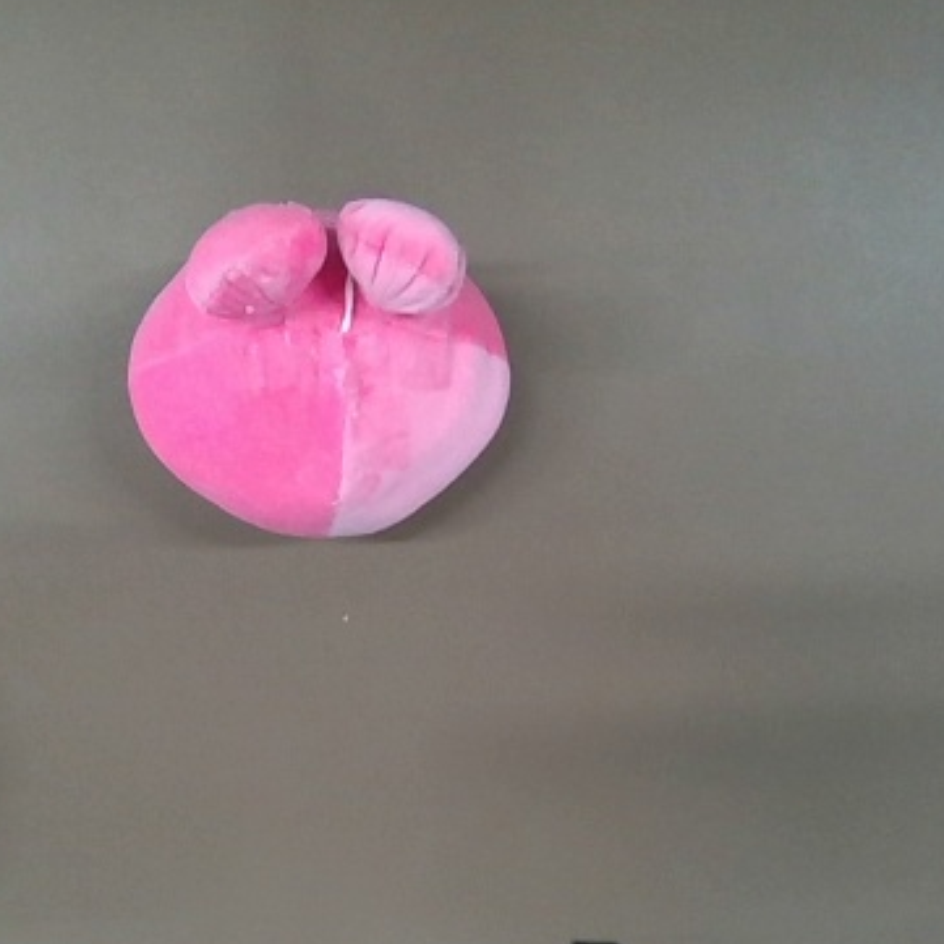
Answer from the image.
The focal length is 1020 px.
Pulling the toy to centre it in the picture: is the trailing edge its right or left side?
Left
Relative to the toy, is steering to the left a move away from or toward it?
Toward
